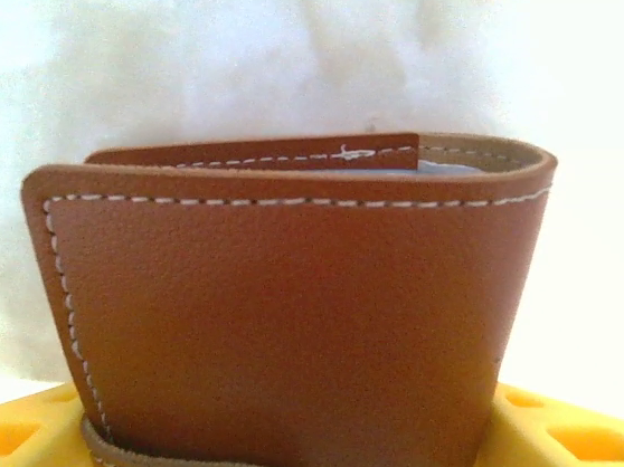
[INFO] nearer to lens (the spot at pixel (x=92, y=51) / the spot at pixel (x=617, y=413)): The spot at pixel (x=92, y=51)
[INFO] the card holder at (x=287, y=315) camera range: 0.06 m
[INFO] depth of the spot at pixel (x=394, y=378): 0.06 m
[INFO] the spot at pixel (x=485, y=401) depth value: 0.07 m
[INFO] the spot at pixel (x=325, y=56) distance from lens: 0.07 m
